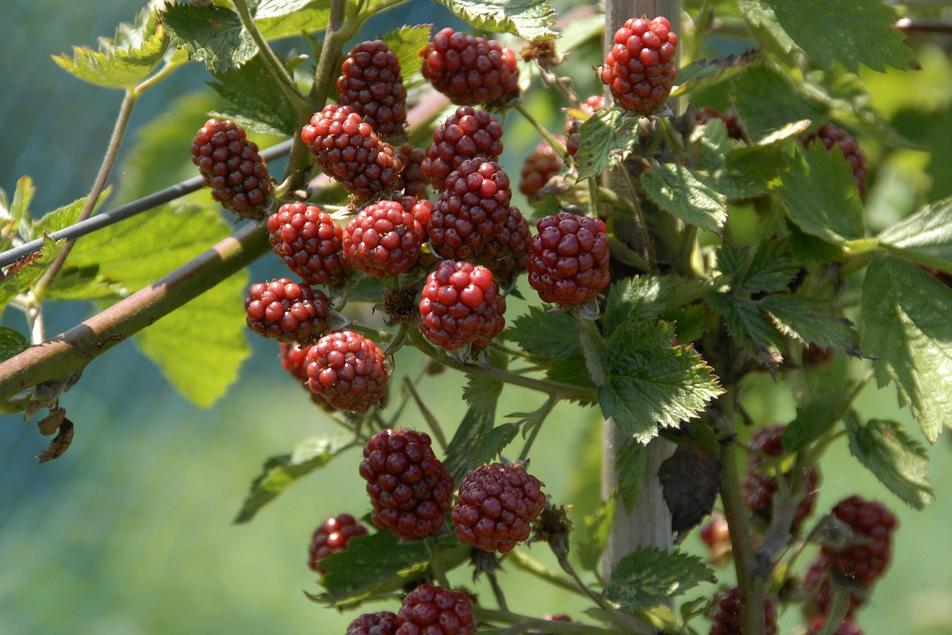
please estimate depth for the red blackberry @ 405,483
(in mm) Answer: 324 millimeters.
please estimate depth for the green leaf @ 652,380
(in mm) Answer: 321 millimeters.
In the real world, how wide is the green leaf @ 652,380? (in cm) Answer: 2.4 centimeters.
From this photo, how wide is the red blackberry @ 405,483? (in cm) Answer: 1.8 centimeters.
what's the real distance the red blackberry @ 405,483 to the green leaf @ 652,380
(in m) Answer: 0.059 meters.
